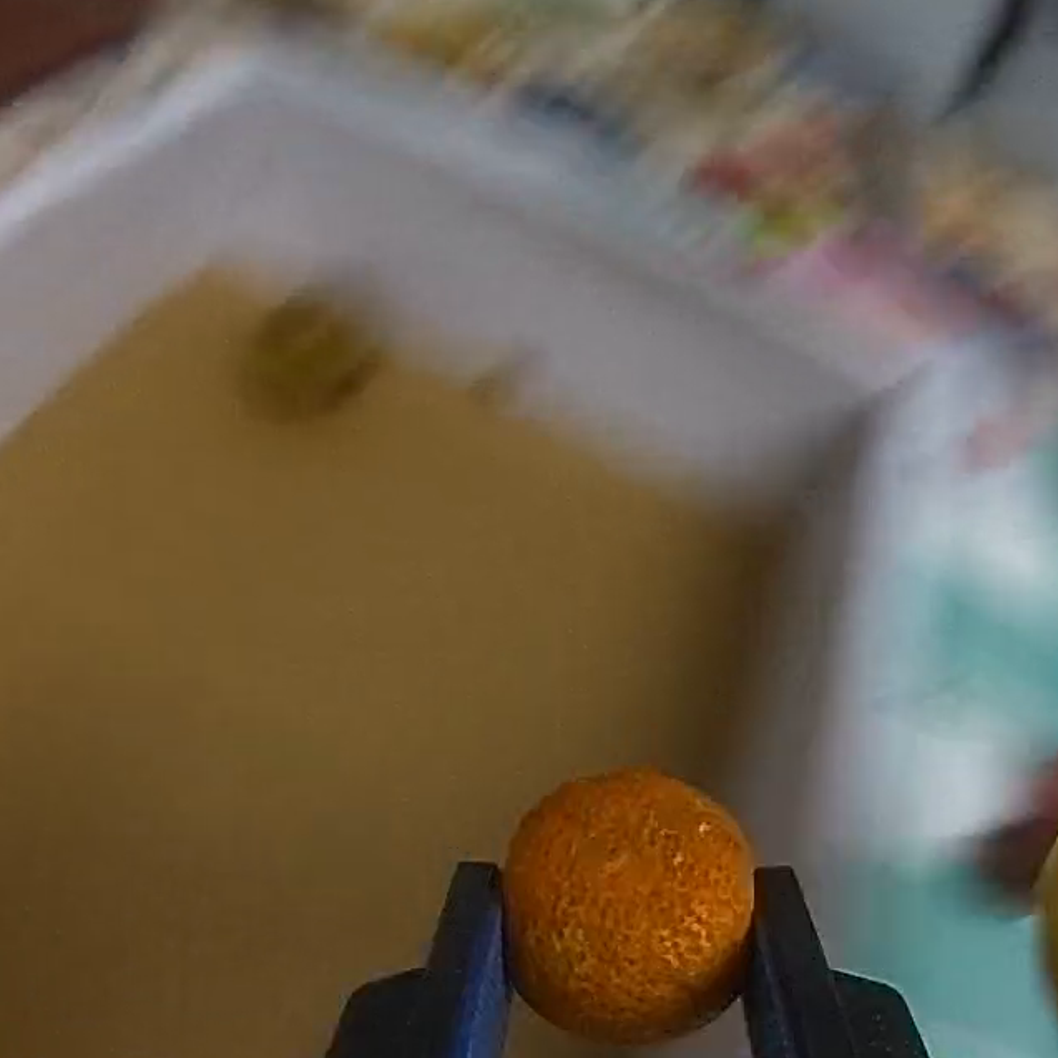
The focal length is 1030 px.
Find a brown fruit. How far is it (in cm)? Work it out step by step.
Location: (626, 879)
Opposite edges: (628, 771), (628, 1043)
Apparent size = 1043 − 771 = 272 px
Real size ≈ 3.1 cm
Distance from the camera = focal length × real size ÷ apparent size = 1030 × 3.1 ÷ 272 = 11.7 cm
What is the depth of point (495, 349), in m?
0.424
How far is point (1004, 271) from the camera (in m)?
0.943
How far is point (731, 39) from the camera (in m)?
1.049
